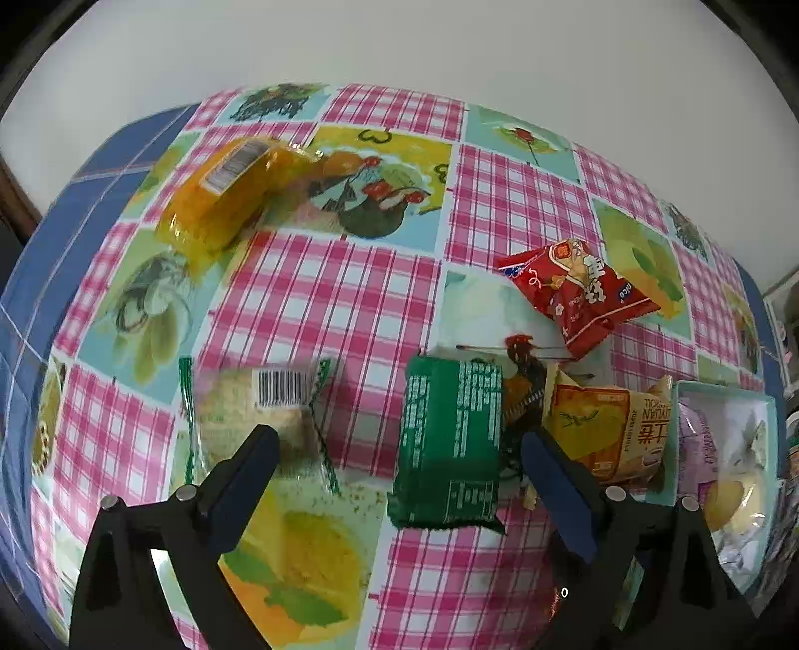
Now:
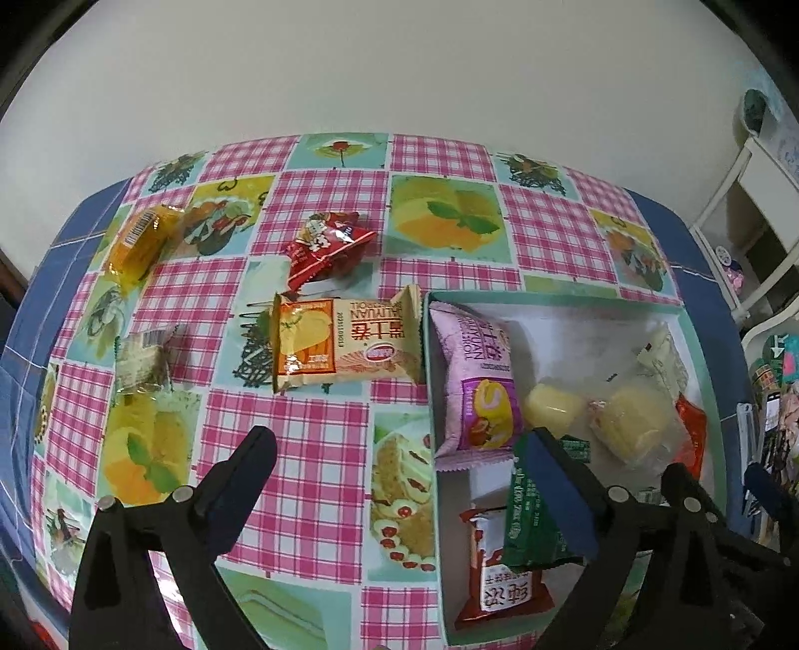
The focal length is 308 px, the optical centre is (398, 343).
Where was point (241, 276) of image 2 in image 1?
[437, 292]
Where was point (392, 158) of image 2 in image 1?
[584, 174]
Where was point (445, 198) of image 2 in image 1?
[643, 248]
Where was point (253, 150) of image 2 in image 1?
[405, 101]
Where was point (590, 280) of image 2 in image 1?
[727, 362]
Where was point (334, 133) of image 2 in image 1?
[508, 115]
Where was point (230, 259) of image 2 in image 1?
[410, 256]
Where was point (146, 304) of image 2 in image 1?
[238, 298]
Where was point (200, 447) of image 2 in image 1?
[387, 571]
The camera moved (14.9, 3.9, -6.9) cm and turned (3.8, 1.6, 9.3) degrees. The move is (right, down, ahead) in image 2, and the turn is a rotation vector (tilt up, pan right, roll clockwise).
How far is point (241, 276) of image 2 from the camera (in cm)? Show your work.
Same point in image 1: (437, 292)
Lens distortion: too large to triangulate
Depth ≈ 23.8 cm
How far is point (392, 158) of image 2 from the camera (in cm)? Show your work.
Same point in image 1: (584, 174)
Lens distortion: too large to triangulate
Depth ≈ 30.4 cm
